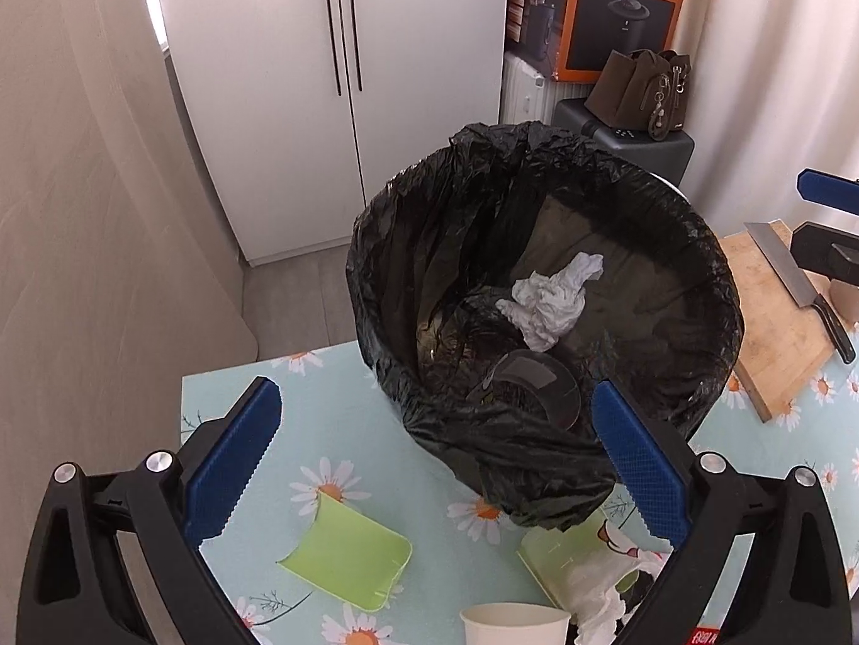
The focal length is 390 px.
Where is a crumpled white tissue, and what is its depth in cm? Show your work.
Location: (546, 303)
Edge pixels: (518, 329), (597, 254)
Size in pixels = √((597 − 518)² + (329 − 254)²) = 109 px
Physical size ≈ 9.9 cm
Depth = focal length × physical size ÷ size in pixels = 390 × 9.9 ÷ 109 = 35.4 cm
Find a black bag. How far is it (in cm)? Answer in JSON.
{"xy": [713, 266], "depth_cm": 21.2}
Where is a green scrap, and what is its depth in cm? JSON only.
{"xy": [348, 562], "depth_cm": 22.7}
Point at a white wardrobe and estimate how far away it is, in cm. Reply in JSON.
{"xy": [335, 20], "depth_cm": 88.1}
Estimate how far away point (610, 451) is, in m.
0.093
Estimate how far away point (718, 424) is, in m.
0.303
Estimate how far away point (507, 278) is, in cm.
38.9
